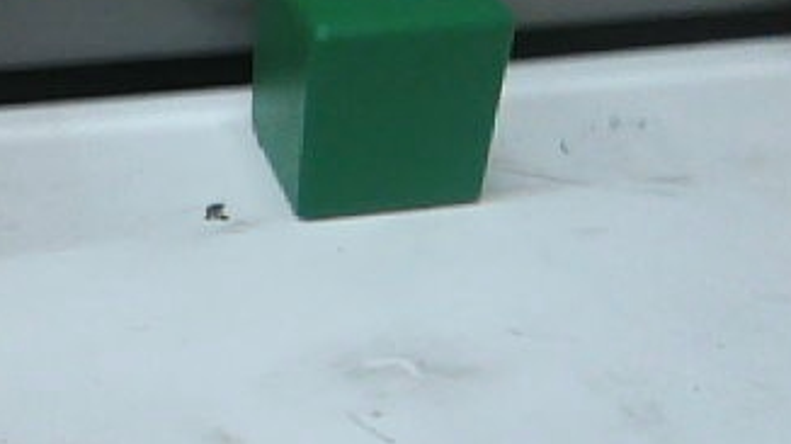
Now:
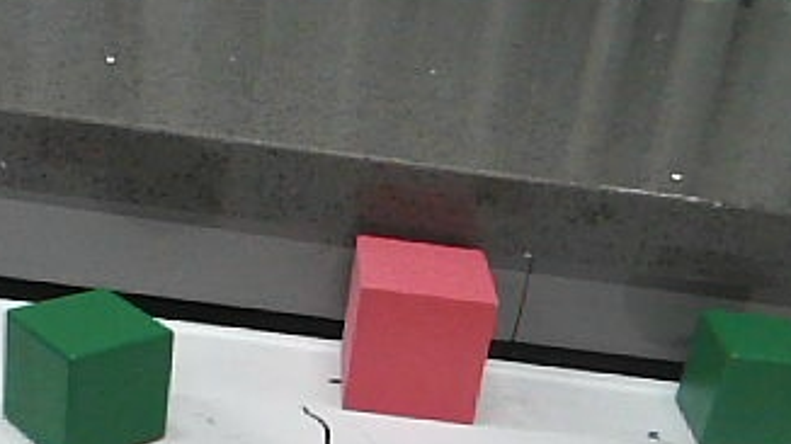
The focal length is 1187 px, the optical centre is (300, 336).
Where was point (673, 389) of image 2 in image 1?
[245, 105]
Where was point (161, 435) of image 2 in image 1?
out of view
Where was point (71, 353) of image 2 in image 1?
out of view
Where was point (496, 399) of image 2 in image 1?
out of view
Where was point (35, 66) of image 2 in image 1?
out of view
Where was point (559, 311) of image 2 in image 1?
out of view
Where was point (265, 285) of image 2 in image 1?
out of view
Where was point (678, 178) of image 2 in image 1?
out of view
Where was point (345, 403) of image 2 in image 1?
out of view
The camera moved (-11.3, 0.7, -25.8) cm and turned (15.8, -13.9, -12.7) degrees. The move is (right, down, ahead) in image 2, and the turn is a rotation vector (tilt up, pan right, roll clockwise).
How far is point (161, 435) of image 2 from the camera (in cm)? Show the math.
Same point in image 1: out of view, so can't triangulate
Estimated depth ≈ 48.0 cm
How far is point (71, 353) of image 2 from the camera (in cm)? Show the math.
Same point in image 1: out of view, so can't triangulate
Estimated depth ≈ 43.7 cm
